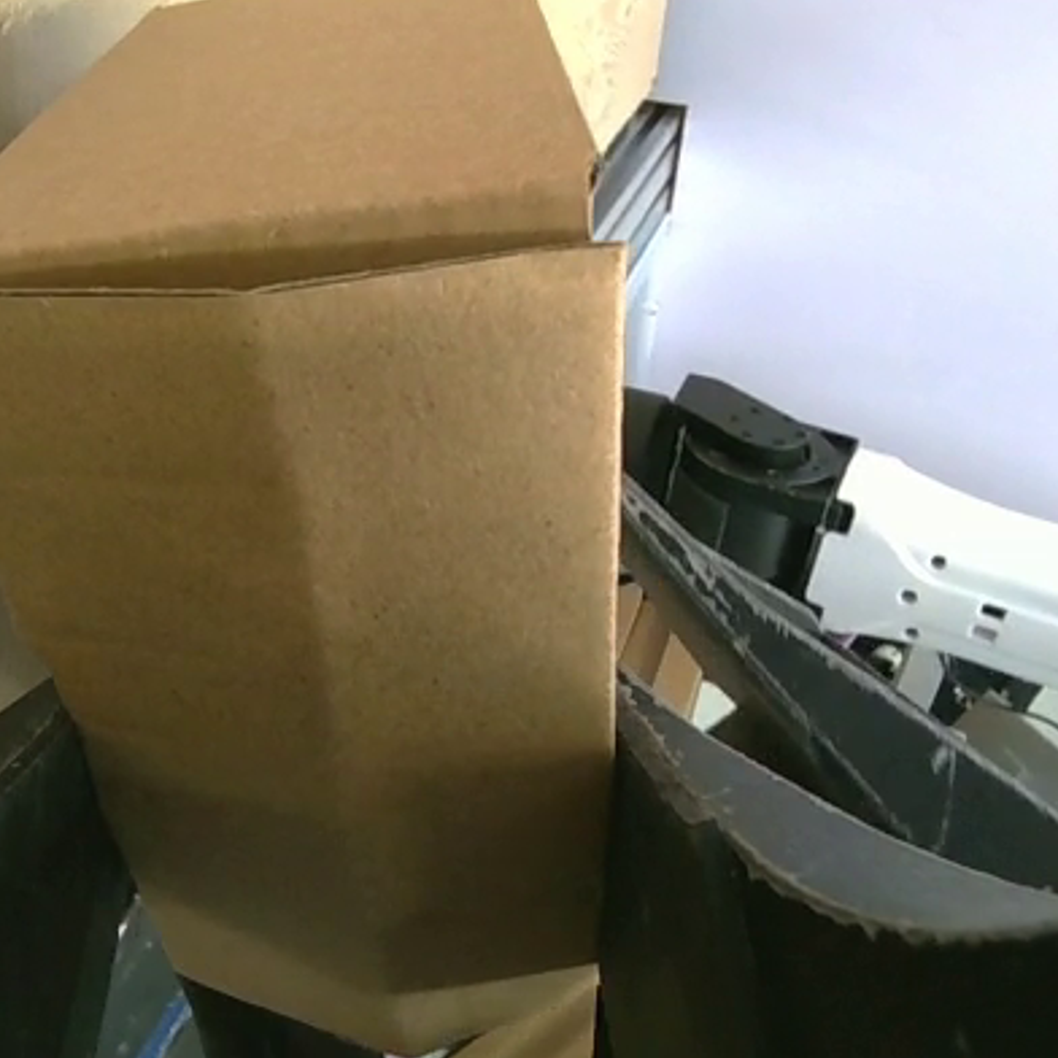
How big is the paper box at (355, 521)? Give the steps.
True size ≈ 14.2 cm
Opposite edges: (152, 14), (546, 999)
Size in pixels = √((546 - 152)² + (999 - 14)²) = 1061 px
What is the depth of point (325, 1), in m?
0.146
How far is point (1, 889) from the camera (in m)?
0.088
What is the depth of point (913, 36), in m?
0.593
